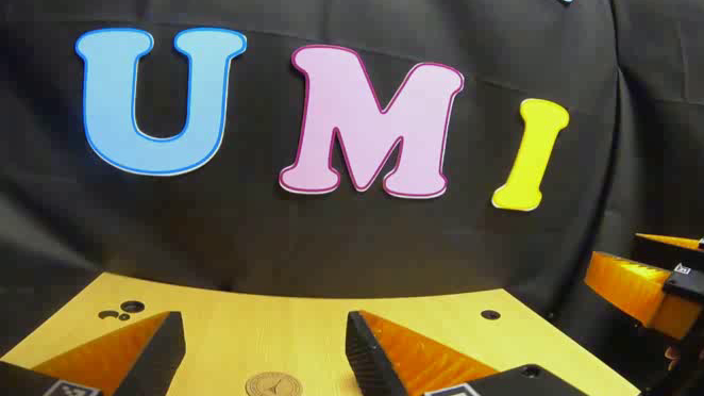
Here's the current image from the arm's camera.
The distance between the lens and the round brown coaster seen at (x=273, y=388) is 18.2 inches.
The distance between the camera and the point at (x=68, y=280) comes out to 23.0 inches.
Comparing the point at (x=24, y=188) with the point at (x=507, y=182), the object at greater depth is the point at (x=507, y=182).
The point at (x=244, y=334) appears at a camera distance of 23.1 inches.
As for the wooden desktop seen at (x=230, y=339) and the point at (x=436, y=349), the farther away is the wooden desktop seen at (x=230, y=339).
The point at (x=285, y=227) appears at a camera distance of 27.3 inches.
